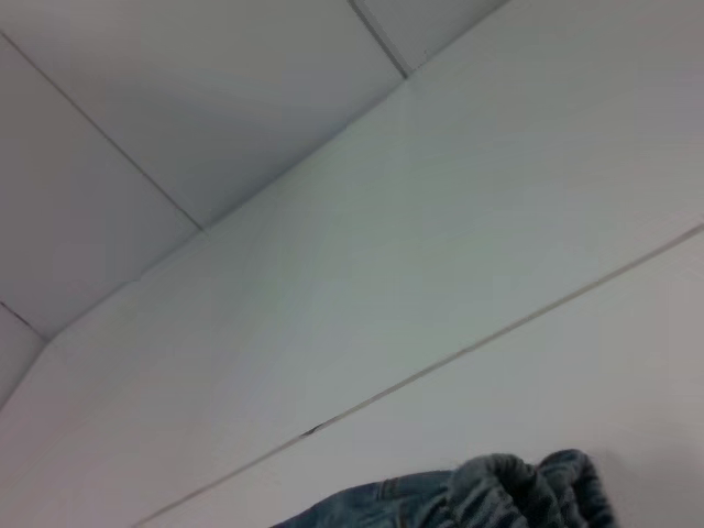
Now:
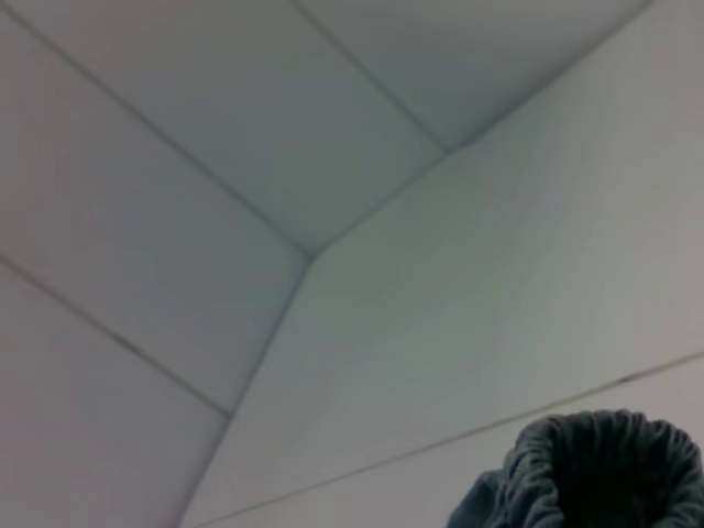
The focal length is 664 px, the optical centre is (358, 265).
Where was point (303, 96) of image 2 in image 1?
[37, 161]
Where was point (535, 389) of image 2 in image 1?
[231, 454]
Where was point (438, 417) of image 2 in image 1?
[135, 498]
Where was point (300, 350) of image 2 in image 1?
[14, 444]
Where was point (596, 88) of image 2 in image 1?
[328, 171]
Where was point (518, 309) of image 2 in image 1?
[232, 375]
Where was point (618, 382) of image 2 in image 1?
[303, 435]
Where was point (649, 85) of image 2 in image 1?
[367, 167]
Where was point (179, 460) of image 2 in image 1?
out of view
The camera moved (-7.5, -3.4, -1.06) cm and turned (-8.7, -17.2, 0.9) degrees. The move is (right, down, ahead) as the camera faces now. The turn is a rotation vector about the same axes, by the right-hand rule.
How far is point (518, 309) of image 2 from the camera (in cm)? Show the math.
In image 1: (232, 375)
Lens distortion: small
With the camera's turn undone = (232, 375) rotated by (8.7, 17.2, -0.9) degrees = (435, 272)
Shift in x = 435 - 518 = -83 px
Pixels from centre = 435 - 358 = 77 px
Depth = (focal length × move right - pixels from centre × move ahead) / shift = (664 × (-7.5) - 77 × (-1.06)) / (-83) = (-4980 - (-81.62)) / (-83) = -4898.38 / (-83) = 59.0 cm
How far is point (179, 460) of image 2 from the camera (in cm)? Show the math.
In image 1: out of view, so can't triangulate
Depth by eye ≈ 95.5 cm
